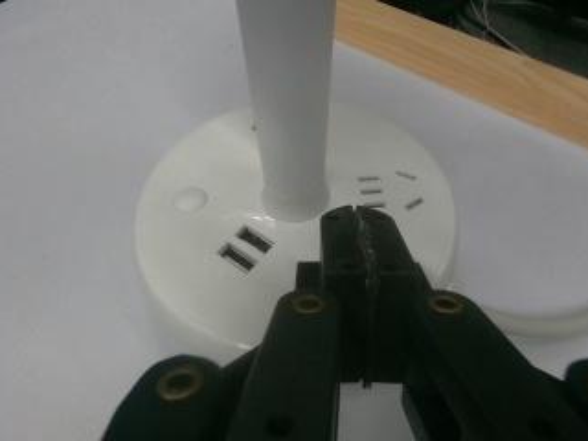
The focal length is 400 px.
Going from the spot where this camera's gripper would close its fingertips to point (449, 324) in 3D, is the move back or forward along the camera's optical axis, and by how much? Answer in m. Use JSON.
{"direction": "back", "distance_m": 0.046}

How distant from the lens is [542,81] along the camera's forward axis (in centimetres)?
26.1

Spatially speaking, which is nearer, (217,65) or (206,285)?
(206,285)

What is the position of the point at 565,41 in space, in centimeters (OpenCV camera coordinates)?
(98.1, -64.9, 138.7)

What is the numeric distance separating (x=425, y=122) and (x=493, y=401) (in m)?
0.184

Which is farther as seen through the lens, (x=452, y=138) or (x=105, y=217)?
(x=452, y=138)

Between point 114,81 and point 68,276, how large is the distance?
0.431ft

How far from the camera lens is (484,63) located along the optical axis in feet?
0.903

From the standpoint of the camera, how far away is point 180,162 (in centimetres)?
15.8

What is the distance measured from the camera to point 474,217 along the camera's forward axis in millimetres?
173

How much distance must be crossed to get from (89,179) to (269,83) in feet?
0.437

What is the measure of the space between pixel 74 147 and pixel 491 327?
0.211 metres

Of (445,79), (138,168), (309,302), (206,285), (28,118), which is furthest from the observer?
(445,79)

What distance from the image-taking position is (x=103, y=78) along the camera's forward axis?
24.4 cm

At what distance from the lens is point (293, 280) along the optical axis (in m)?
0.125

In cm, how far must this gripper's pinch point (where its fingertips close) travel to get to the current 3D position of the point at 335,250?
2.7

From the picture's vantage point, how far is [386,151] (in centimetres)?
15.7

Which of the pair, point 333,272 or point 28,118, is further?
point 28,118

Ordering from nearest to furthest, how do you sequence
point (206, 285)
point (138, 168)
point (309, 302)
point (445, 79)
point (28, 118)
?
point (309, 302)
point (206, 285)
point (138, 168)
point (28, 118)
point (445, 79)

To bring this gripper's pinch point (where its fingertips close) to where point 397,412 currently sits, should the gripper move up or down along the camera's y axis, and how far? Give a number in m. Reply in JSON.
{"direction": "down", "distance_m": 0.056}

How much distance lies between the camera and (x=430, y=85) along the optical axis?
0.229 meters

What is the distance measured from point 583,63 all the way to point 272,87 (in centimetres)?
165.2

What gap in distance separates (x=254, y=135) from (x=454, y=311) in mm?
117

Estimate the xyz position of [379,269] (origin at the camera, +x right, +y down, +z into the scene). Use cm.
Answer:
(1.7, 1.0, 7.7)

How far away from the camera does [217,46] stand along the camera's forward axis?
10.26 inches

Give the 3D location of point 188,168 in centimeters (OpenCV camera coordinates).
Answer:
(-4.0, -2.0, 15.6)

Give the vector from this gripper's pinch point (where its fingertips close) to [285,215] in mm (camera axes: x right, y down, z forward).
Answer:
(-17, -8, 25)
